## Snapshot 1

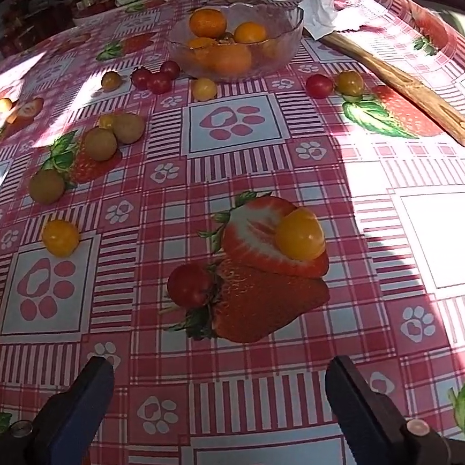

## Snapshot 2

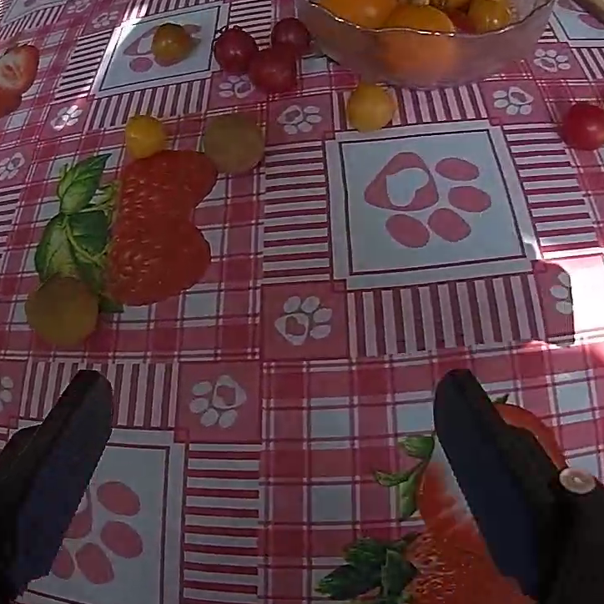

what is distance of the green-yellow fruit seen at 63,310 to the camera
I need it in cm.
17.1
